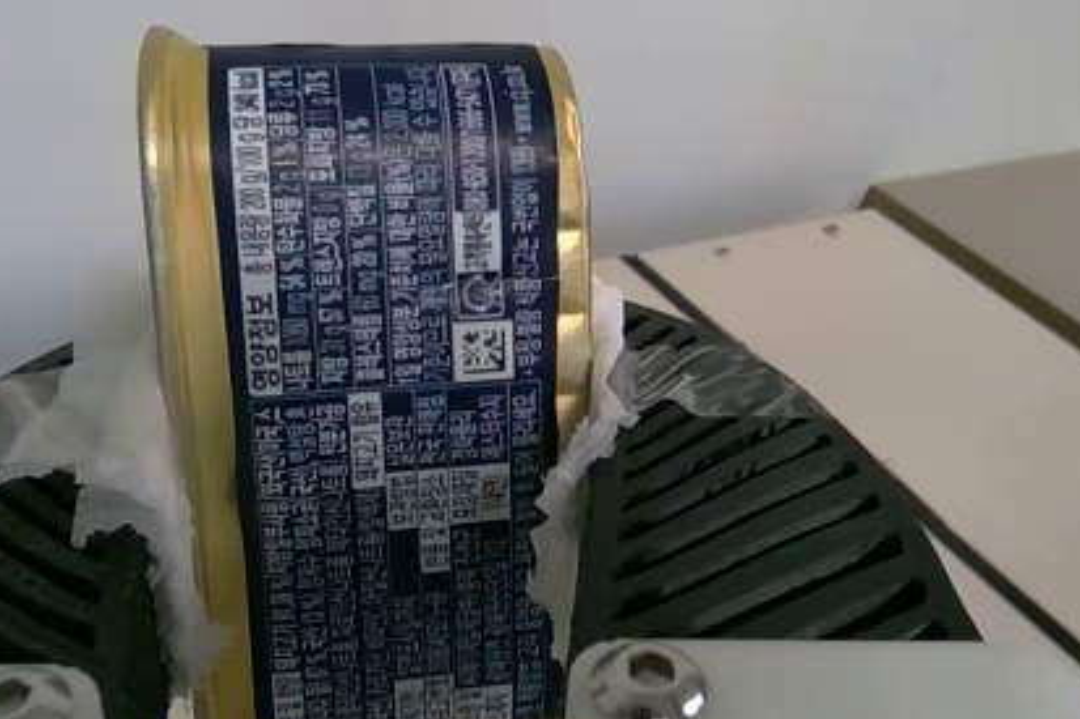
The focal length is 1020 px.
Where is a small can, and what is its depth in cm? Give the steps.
Pixel: (370, 213)
Endpoints: (170, 412), (587, 371)
Size in pixels = sqrt((587 - 170)^2 + (412 - 371)^2) = 419 px
True size: about 4.5 cm
Distance from the camera = focal length * true size / size in pixels = 1020 * 4.5 / 419 = 11.0 cm
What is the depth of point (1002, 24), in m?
0.847
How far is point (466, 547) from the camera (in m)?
0.115
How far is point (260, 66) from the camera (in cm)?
10.5
